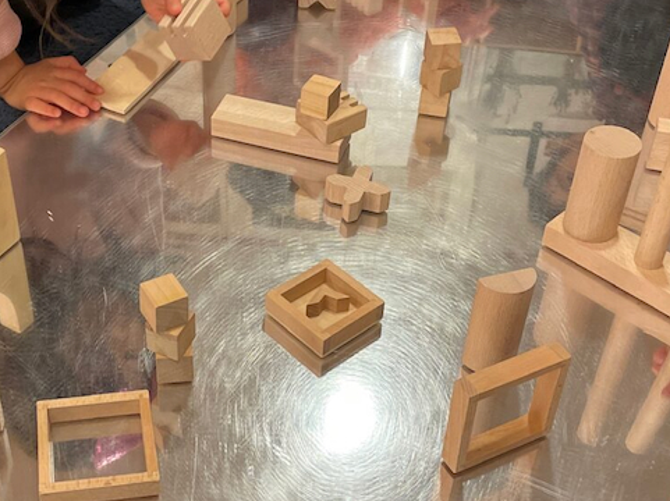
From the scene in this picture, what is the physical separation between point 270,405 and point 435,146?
1.06 feet

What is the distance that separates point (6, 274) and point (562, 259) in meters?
0.41

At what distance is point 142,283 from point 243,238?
14 cm

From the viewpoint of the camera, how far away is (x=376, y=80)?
41.6 inches

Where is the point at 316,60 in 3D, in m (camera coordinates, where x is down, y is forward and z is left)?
(-0.18, 1.08, 0.02)

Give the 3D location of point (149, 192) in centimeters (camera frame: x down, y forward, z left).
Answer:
(-5, 92, 15)

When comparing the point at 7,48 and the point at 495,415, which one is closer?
the point at 495,415

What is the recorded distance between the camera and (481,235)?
90 cm

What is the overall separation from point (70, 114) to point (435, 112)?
32 centimetres

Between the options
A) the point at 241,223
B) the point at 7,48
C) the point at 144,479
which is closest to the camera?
the point at 144,479

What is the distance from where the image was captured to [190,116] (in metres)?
1.01

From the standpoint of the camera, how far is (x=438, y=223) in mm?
906

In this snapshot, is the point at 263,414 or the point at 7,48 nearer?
the point at 263,414

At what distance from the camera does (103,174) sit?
94 cm

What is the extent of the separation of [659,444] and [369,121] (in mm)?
387

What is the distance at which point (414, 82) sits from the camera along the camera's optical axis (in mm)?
1052

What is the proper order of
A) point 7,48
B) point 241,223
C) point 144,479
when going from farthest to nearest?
1. point 7,48
2. point 241,223
3. point 144,479

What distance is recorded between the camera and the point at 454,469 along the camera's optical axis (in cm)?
71

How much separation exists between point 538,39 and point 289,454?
0.57 meters

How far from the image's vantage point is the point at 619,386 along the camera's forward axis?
0.78 m

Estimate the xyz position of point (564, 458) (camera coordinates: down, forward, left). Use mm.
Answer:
(131, 736, -144)

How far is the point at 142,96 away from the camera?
102 cm

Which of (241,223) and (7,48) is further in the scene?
(7,48)
